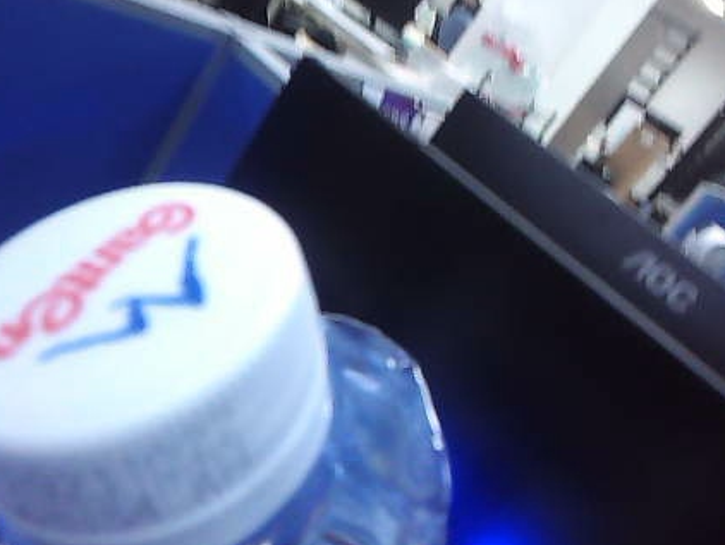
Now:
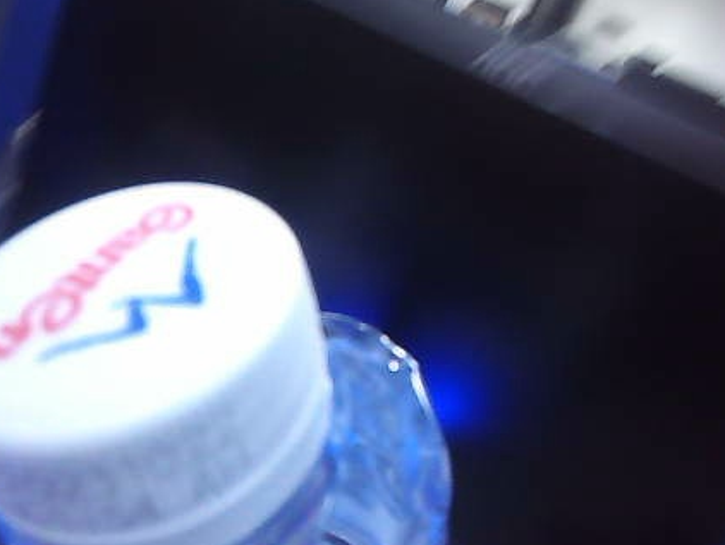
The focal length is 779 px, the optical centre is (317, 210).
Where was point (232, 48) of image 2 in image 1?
[390, 220]
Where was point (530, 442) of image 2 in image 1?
out of view
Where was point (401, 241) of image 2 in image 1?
[511, 448]
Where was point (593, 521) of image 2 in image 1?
out of view
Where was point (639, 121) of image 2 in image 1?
out of view
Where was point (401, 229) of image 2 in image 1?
[514, 436]
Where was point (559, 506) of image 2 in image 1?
out of view
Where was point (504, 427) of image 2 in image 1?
out of view
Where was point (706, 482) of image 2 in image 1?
out of view
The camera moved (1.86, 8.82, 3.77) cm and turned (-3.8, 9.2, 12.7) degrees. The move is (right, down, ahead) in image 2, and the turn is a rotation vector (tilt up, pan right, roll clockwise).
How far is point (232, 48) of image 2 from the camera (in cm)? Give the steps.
Same point in image 1: (390, 220)
Lens distortion: small
Without the rotation = (390, 220) rotated by (3.8, -9.2, -12.7) degrees = (260, 166)
Shift in y = 166 − 48 = 118 px
Pixels from centre = 166 − 210 = -44 px
Depth = (focal length × move down − pixels from centre × move ahead) ÷ shift = (779 × 8.82 − (-44) × 3.77) ÷ 118 = (6870.78 − (-165.88)) ÷ 118 = 7036.66 ÷ 118 = 59.6 cm
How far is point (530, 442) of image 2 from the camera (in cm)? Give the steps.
Same point in image 1: out of view, so can't triangulate
Depth by eye ≈ 55.1 cm
